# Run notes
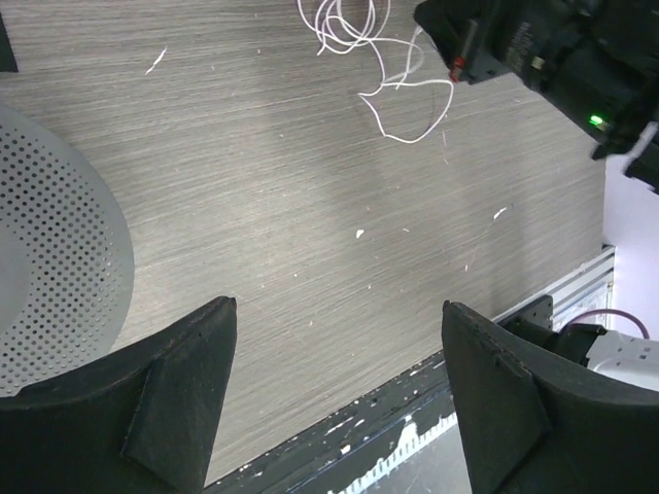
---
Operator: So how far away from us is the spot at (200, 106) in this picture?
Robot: About 0.355 m.
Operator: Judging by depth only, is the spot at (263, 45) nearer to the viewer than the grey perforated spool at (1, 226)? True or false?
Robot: False.
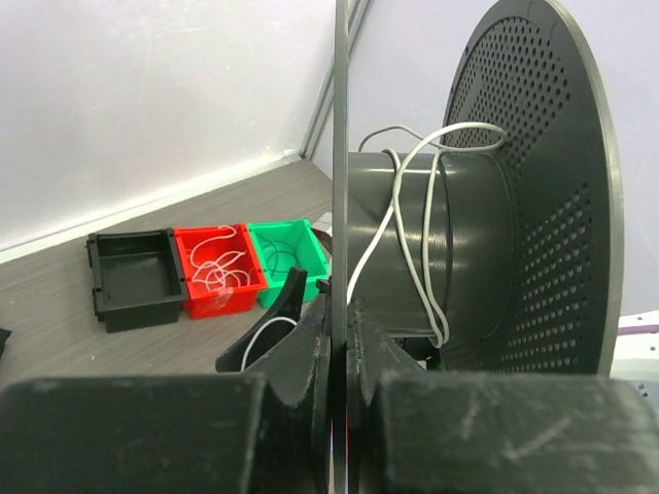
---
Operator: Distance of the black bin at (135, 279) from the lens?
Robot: It's 0.739 m away.
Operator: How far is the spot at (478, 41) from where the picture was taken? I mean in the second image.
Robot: Estimated at 0.179 m.
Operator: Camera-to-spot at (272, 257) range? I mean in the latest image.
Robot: It's roughly 0.854 m from the lens.
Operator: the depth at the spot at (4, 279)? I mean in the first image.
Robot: I'd say 0.251 m.
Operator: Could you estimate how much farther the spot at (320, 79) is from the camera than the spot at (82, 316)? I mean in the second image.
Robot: 0.320 m, approximately.
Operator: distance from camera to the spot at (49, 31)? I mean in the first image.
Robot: 0.295 m or so.
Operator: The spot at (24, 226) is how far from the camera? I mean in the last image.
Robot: The camera is 0.713 m from the spot at (24, 226).
